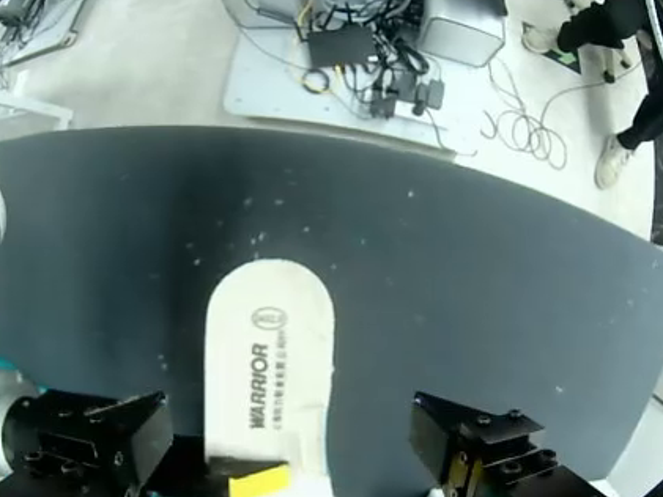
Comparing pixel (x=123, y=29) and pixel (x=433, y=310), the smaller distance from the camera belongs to pixel (x=433, y=310).
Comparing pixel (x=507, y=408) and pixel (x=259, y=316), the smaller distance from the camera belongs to pixel (x=259, y=316).
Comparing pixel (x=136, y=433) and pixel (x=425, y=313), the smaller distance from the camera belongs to pixel (x=136, y=433).
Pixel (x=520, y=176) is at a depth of 39.5 inches.
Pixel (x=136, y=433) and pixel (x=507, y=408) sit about 15.3 inches from each other.
